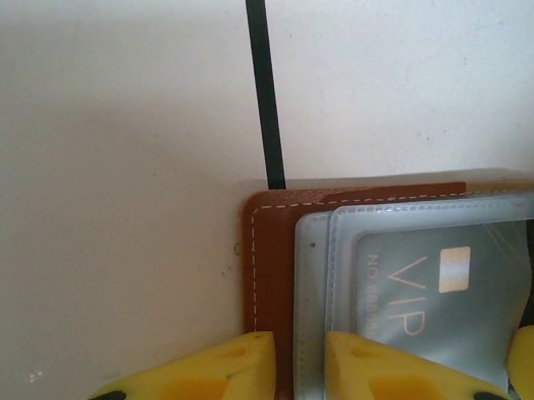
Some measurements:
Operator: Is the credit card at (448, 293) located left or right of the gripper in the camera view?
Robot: Right.
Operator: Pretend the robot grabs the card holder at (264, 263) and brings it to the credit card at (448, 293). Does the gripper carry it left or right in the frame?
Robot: Right.
